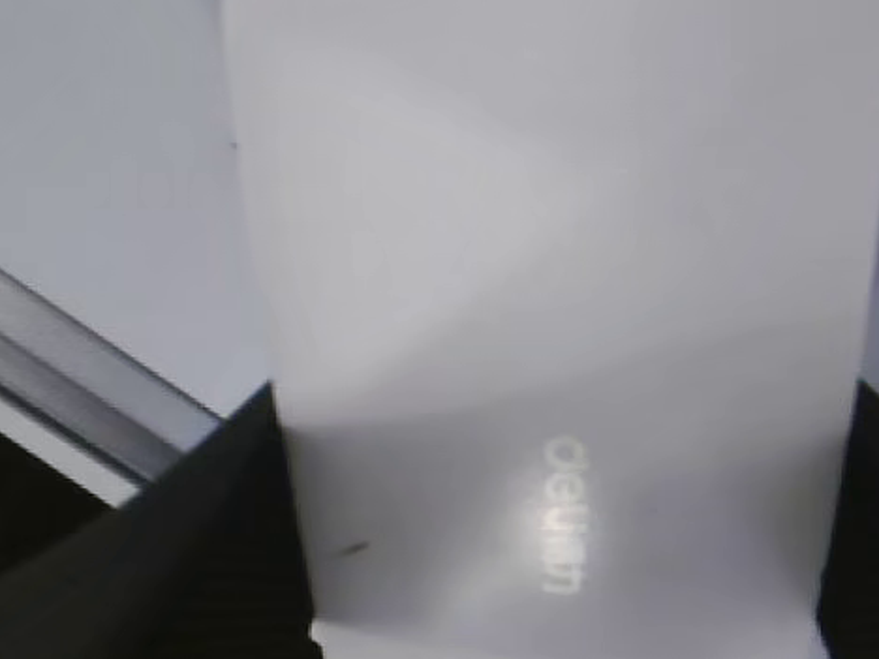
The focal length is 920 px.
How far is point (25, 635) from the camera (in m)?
0.066
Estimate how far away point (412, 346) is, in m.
0.093
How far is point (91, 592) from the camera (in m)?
0.072
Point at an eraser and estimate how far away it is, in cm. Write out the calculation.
Location: (568, 245)
Opposite edges: (260, 280), (870, 280)
Span in the image = 870 - 260 = 610 px
Actual span ≈ 6.0 cm
Distance = focal length · actual span / span in the image = 920 · 6.0 / 610 = 9.0 cm
